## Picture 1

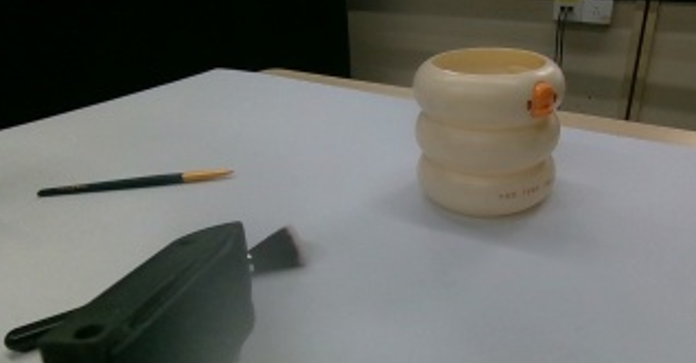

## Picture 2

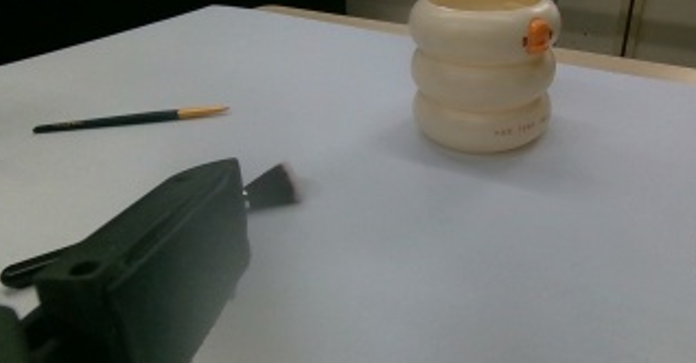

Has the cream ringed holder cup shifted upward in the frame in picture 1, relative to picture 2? no
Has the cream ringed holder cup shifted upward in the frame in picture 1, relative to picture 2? no
